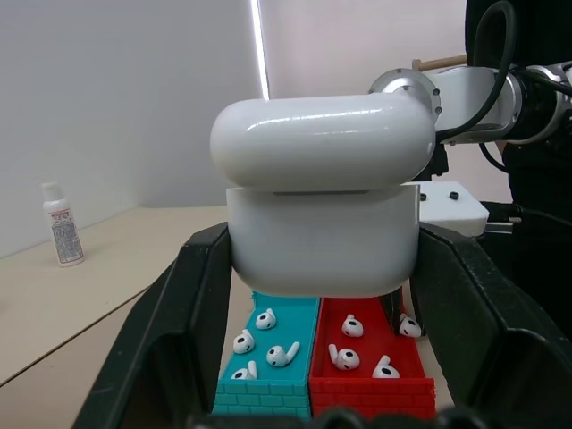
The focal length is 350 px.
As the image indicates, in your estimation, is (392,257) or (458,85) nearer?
(392,257)

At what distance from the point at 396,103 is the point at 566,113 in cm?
28.4

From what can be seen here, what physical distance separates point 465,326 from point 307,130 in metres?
0.049

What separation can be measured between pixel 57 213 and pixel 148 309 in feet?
1.903

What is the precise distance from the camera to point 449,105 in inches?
10.18

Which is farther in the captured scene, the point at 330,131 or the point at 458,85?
the point at 458,85

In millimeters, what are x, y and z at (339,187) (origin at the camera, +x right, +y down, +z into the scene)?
(12, -7, 79)

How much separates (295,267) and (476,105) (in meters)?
0.240

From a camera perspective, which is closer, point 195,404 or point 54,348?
point 195,404

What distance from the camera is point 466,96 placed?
0.257 meters

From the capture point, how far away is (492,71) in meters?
0.263

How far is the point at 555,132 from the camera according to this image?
0.283 m

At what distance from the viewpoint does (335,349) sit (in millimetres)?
278

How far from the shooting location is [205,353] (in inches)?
2.64

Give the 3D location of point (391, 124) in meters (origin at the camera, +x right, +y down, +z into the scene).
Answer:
(0.022, -0.019, 0.071)

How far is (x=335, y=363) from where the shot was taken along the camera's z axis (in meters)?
0.266

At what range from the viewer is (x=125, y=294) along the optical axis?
1.398ft

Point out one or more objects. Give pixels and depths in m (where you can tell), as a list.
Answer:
- blue tray (268,380)
- white case (322,210): 0.087 m
